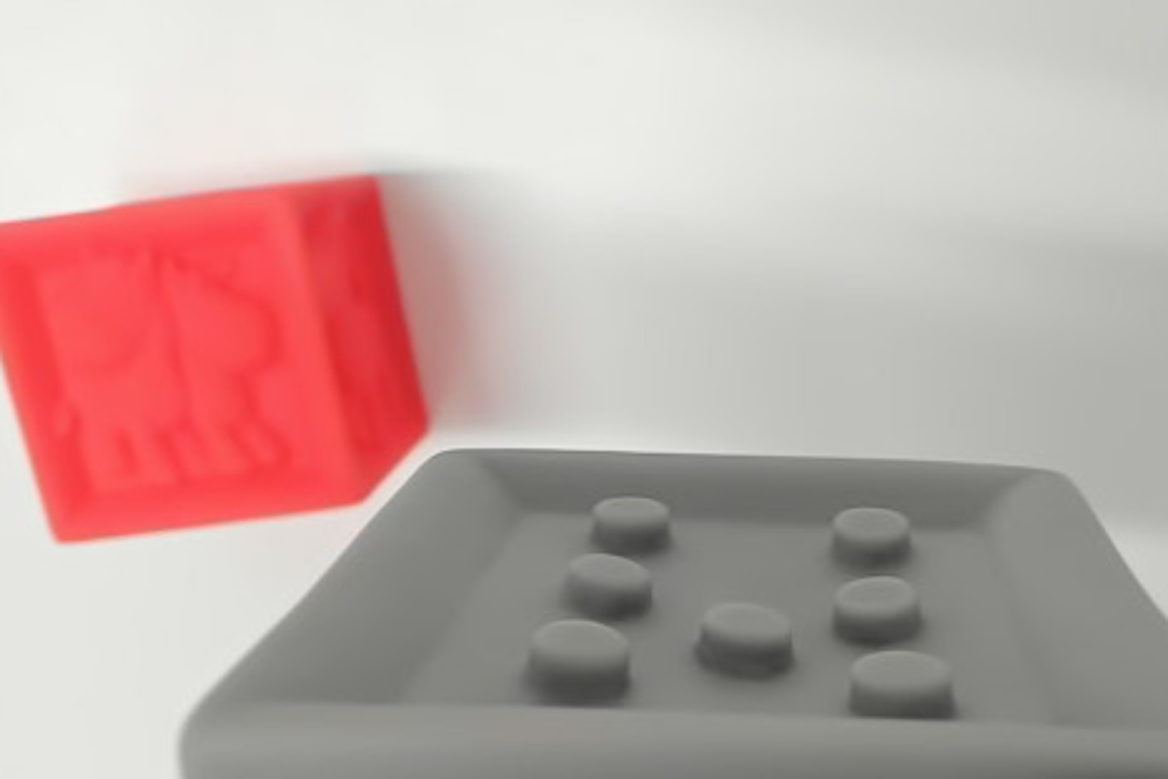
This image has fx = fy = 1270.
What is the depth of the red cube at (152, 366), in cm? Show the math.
Actual size ≈ 7.0 cm
Edge pixels: (12, 388), (403, 328)
Apparent size = √((403 − 12)² + (388 − 328)²) = 396 px
Depth = focal length × actual size ÷ apparent size = 1270 × 7.0 ÷ 396 = 22.4 cm
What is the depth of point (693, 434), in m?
0.270
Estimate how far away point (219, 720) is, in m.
0.071
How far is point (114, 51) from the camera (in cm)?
25.0
